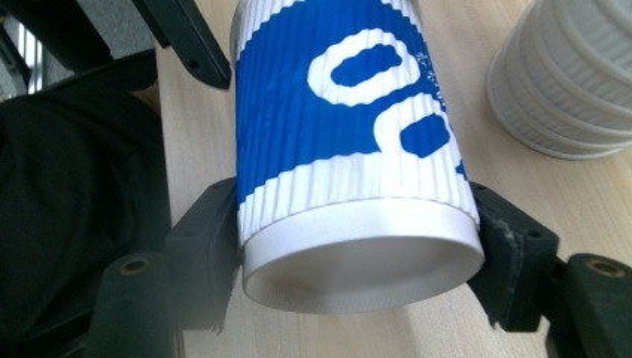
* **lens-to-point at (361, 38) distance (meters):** 0.067
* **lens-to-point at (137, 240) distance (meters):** 0.235
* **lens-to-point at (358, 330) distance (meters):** 0.149
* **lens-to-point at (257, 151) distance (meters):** 0.064
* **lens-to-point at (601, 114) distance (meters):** 0.122
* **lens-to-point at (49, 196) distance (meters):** 0.217
